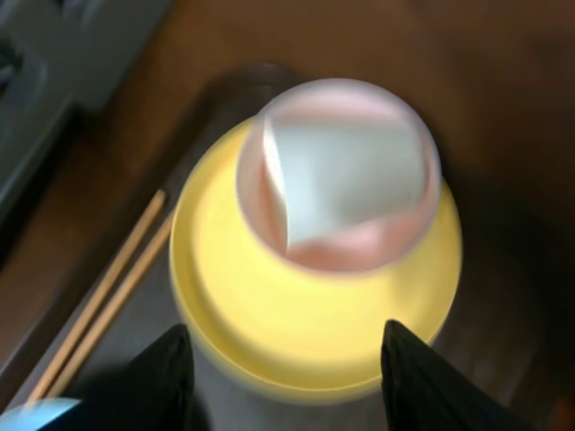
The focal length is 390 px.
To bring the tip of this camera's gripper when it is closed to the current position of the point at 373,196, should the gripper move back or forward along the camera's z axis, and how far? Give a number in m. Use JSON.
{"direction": "forward", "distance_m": 0.118}

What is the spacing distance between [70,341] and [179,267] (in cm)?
9.1

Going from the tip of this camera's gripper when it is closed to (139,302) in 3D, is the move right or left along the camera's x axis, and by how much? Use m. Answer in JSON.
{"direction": "left", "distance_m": 0.100}

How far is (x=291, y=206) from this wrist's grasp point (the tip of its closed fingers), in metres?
0.118

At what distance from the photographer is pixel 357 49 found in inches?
12.01

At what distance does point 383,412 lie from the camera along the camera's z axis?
248 mm

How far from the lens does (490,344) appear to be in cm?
25.4

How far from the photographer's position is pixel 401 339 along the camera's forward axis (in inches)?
3.25

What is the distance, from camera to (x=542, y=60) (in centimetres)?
29.8

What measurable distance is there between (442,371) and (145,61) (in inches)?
12.53

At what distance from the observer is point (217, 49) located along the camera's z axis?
1.016 feet

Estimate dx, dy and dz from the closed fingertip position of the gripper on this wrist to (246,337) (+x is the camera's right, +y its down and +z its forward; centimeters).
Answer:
(-2.5, 4.6, 16.3)

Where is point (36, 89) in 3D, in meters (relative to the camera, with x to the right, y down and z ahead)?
(-0.161, -0.081, 0.243)

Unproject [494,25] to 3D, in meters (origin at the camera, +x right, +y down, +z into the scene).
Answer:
(0.162, -0.149, 0.305)

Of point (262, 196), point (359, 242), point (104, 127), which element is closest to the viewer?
point (359, 242)

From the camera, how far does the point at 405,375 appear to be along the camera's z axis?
0.251 ft

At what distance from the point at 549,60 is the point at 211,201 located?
27.7cm

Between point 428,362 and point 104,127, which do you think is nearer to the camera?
point 428,362

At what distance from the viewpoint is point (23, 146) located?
25.1cm

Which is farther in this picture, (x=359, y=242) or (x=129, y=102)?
(x=129, y=102)

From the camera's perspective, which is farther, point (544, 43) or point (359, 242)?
point (544, 43)

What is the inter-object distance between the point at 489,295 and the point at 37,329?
309 millimetres

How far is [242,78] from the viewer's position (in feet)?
0.986

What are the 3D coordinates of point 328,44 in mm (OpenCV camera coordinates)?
(33, -135, 307)

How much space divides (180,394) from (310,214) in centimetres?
13.4

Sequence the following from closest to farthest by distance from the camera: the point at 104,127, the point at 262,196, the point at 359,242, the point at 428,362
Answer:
the point at 428,362
the point at 359,242
the point at 262,196
the point at 104,127

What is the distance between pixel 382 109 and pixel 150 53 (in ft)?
0.643
